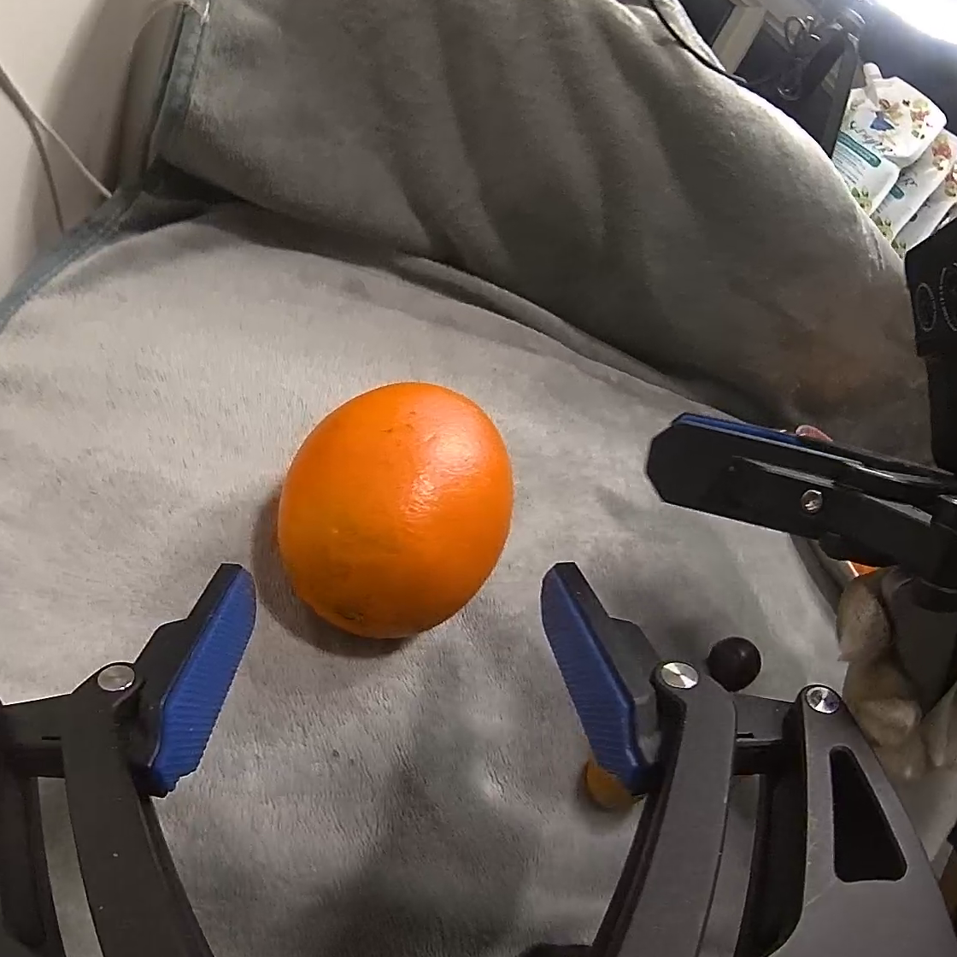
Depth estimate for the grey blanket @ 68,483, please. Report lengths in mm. 138 millimetres
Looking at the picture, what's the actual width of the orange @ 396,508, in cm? 6.0 centimetres
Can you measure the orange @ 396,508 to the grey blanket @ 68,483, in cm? 10.3 centimetres
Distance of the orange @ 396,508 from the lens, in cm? 11.8 centimetres
